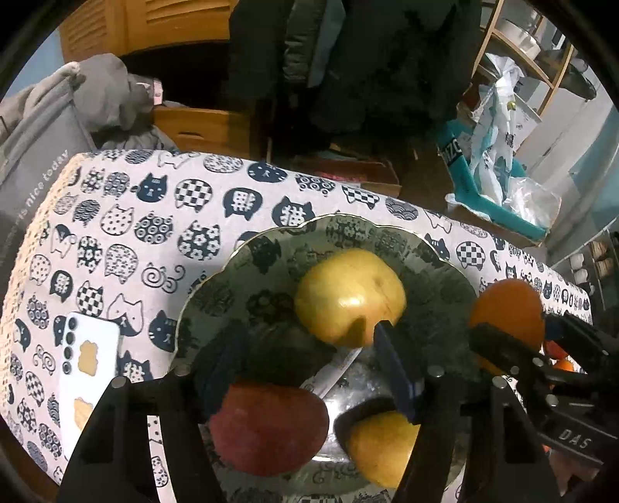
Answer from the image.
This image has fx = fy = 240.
Point column 192, row 289 has a depth from the camera of 0.186m.
Point column 273, row 365 has a depth from the camera of 0.175m.
Point column 196, row 206 has a depth from the camera of 0.207m.
